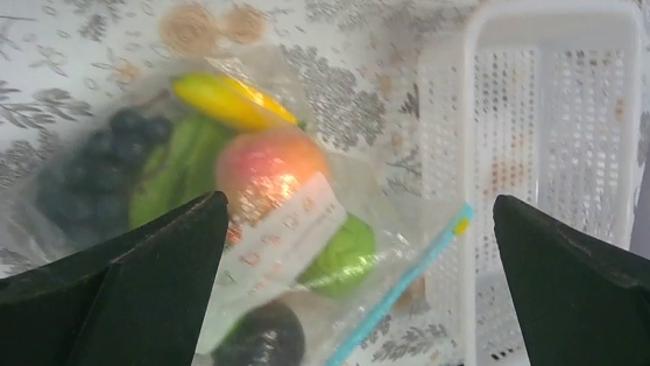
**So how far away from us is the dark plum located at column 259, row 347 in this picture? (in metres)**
approximately 0.289 m

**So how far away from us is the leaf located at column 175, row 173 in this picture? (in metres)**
approximately 0.294 m

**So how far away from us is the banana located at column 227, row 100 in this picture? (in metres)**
approximately 0.295 m

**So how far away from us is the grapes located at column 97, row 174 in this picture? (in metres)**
approximately 0.262 m

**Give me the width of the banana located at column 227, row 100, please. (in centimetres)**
approximately 2.9 cm

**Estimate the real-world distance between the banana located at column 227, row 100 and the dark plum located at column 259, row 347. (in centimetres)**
approximately 15.9 cm

